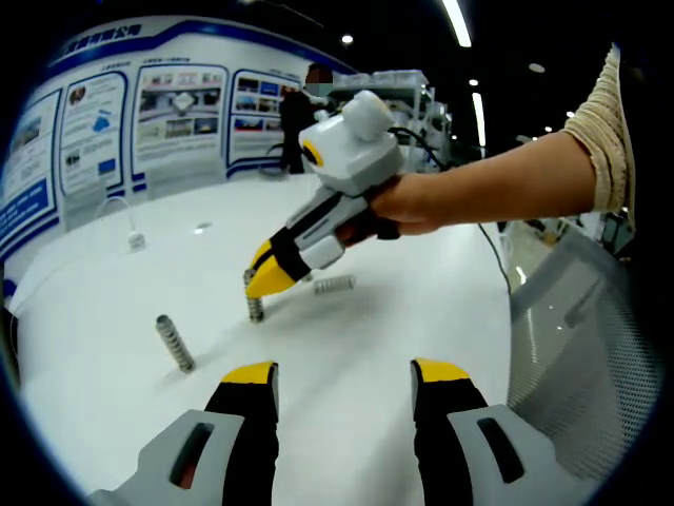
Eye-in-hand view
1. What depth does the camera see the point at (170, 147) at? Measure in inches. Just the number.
53.7
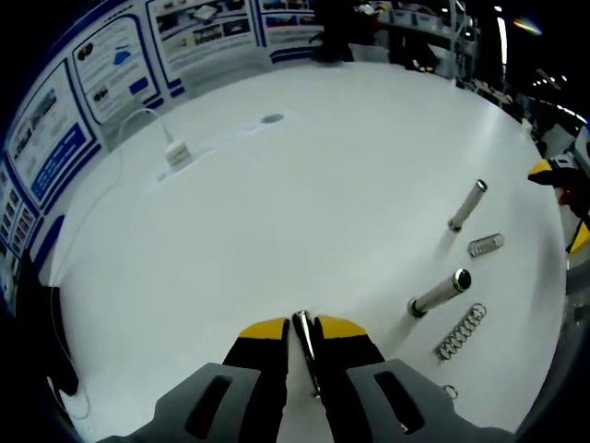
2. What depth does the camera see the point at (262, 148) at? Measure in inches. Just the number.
9.9
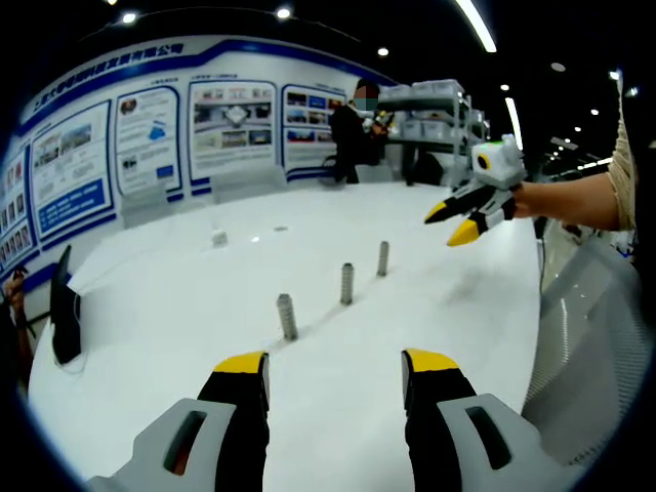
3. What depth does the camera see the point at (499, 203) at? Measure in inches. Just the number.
9.2
